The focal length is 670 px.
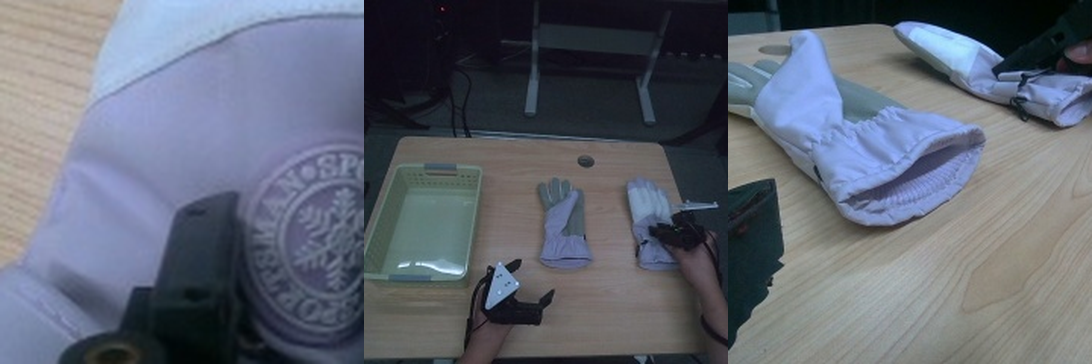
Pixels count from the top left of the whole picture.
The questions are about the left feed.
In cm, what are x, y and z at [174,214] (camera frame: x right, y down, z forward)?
(-0.1, 0.5, 10.2)

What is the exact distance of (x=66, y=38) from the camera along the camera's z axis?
0.520 feet

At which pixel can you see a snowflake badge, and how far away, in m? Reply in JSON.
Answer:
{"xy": [319, 260], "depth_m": 0.091}

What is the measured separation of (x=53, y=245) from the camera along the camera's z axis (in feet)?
0.357

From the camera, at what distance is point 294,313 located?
9.1 centimetres

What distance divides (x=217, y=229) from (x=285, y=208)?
10mm

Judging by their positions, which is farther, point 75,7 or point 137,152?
point 75,7

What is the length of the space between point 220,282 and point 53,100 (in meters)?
0.087

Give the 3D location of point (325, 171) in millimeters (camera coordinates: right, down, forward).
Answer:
(20, -1, 89)

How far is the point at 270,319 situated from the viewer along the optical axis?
0.091m

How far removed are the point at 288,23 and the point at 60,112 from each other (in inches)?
2.82

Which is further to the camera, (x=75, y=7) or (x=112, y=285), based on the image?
(x=75, y=7)

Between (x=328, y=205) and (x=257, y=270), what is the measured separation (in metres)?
0.013

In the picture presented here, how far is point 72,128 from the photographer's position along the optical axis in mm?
147

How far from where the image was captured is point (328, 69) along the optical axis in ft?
0.291

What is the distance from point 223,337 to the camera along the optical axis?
0.071 m

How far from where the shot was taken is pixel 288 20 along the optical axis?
0.091 m
